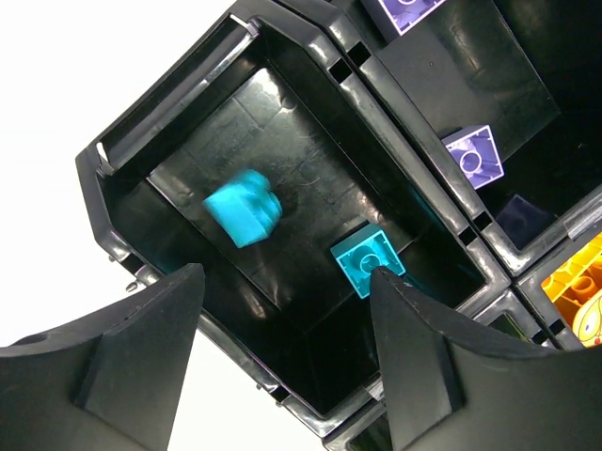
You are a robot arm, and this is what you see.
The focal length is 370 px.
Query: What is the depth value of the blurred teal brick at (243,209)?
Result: approx. 17.9cm
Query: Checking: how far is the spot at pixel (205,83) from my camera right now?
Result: approx. 16.4cm
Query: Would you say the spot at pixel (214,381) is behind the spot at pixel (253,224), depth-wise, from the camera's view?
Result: yes
